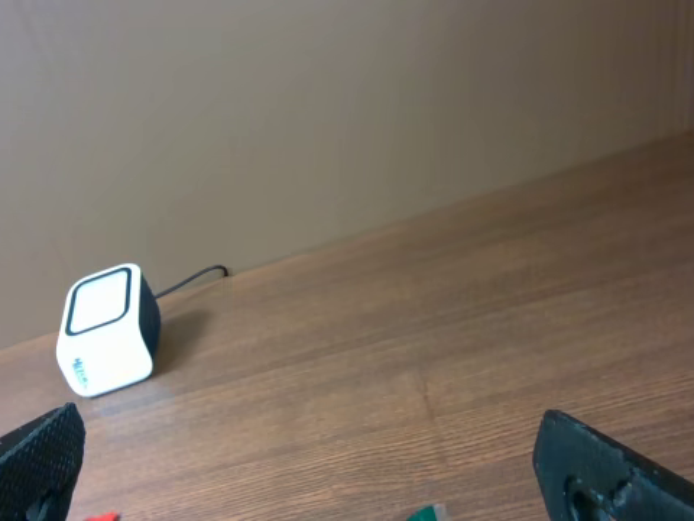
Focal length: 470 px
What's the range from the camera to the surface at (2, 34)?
47.2 cm
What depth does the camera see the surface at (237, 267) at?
63.0 cm
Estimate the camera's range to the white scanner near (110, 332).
44.6 cm
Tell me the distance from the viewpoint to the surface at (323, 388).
38.4 cm
